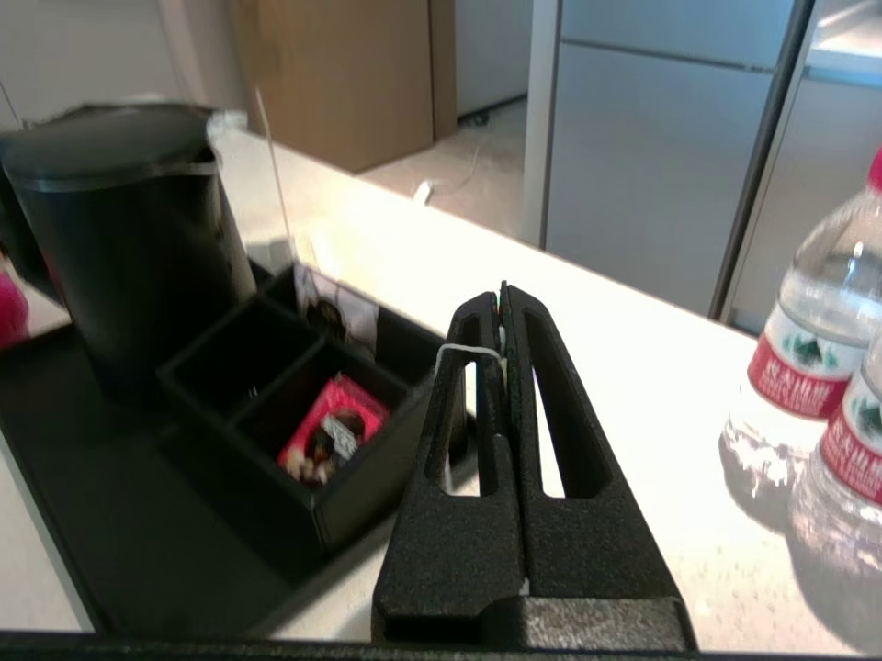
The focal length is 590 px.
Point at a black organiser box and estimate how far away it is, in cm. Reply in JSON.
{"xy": [243, 379], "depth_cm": 43.1}
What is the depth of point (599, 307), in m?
0.523
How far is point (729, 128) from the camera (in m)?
1.335
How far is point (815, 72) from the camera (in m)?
1.222
